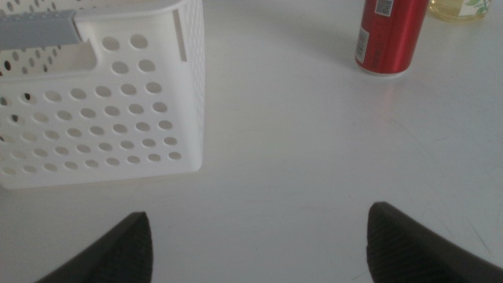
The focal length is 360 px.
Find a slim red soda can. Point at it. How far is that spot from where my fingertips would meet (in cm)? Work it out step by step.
Where the fingertips would meet: at (263, 234), depth ≈ 11.9 cm
Slim red soda can: at (394, 16), depth ≈ 32.5 cm
Forward = object depth - fingertip depth = 32.5 - 11.9 = 20.6 cm
Right of the fingertips ≈ 12.6 cm
Down from the fingertips ≈ -14.4 cm
Straight-line distance = √(forward² + right² + down²) = √(20.6² + 12.6² + (-14.4)²) = 28.1 cm
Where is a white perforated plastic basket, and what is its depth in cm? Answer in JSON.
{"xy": [102, 95], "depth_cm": 23.2}
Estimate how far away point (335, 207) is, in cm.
25.7
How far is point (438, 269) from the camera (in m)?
0.08
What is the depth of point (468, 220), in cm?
24.4
